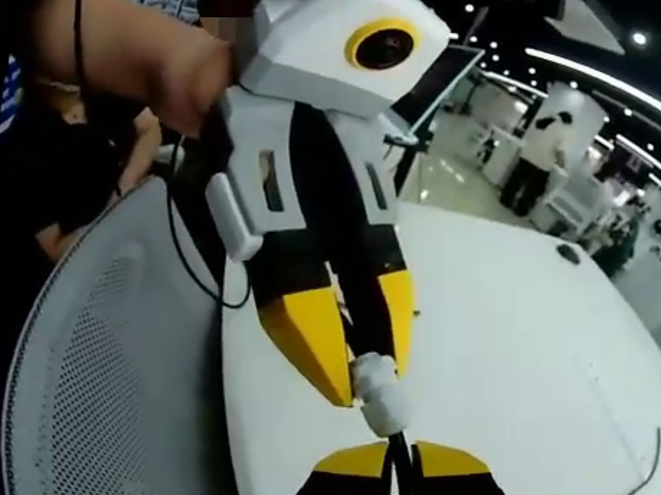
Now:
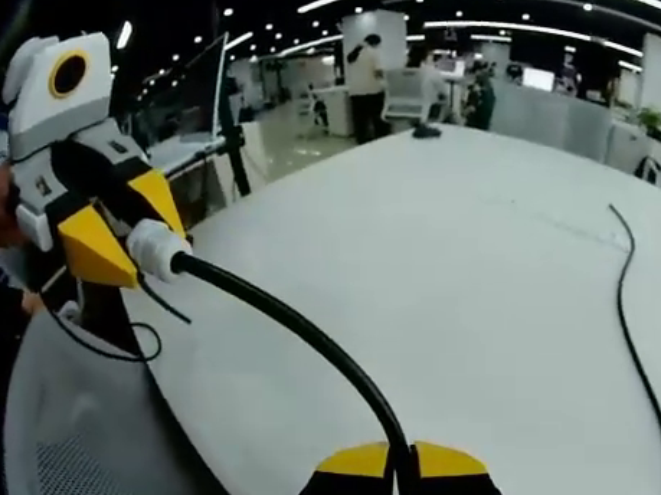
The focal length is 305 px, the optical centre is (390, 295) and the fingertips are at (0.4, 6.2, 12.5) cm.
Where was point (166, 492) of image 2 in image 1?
[182, 446]
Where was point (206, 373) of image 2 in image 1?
[273, 364]
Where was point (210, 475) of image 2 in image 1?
[228, 452]
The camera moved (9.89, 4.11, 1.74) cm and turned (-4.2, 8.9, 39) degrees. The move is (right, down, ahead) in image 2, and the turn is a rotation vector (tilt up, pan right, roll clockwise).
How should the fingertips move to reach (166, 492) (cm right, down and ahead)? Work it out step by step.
In image 1: (182, 446)
Lens distortion: too large to triangulate
Estimated depth ~ 16.4 cm
Right of the camera ~ -19.1 cm
Down from the camera ~ 16.9 cm
From the fingertips = (right, down, depth) - fingertips = (-19.1, 16.9, 16.4) - (0.4, 6.2, 12.5) = (-19.5, 10.7, 3.9) cm
Would closing now pinch that exact spot? no
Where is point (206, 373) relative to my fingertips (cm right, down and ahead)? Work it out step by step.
In image 1: (273, 364)
Lens distortion: too large to triangulate
Estimated depth ~ 27.2 cm
Right of the camera ~ -19.4 cm
Down from the camera ~ 8.3 cm
From the fingertips = (right, down, depth) - fingertips = (-19.4, 8.3, 27.2) - (0.4, 6.2, 12.5) = (-19.8, 2.1, 14.7) cm
Would closing now pinch that exact spot? no
